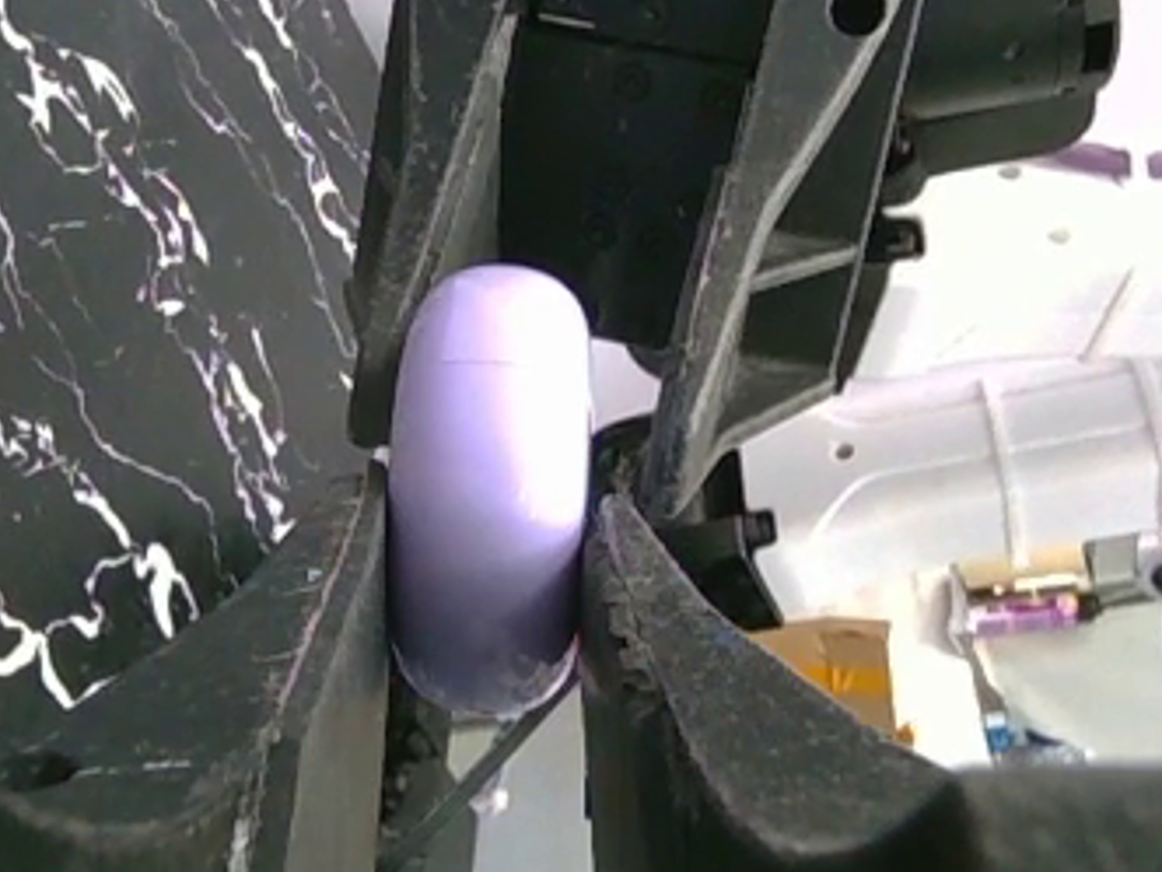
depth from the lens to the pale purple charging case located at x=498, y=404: 13.3 centimetres
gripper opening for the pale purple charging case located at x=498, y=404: 1.9 centimetres
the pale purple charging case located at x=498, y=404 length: 4.5 centimetres
